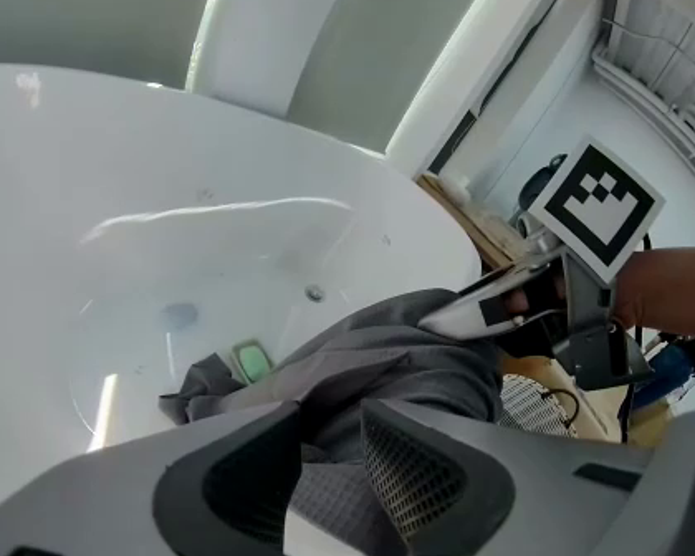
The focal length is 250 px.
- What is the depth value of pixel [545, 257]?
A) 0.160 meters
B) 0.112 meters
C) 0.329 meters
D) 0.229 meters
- A
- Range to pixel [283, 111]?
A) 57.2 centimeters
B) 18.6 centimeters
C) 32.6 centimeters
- A
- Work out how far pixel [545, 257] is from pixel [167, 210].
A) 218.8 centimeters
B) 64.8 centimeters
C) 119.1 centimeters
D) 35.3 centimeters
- B
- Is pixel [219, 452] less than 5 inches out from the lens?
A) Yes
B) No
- A
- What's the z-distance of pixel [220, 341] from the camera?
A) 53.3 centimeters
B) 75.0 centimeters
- A
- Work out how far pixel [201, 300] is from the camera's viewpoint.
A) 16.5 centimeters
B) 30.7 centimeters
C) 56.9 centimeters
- C
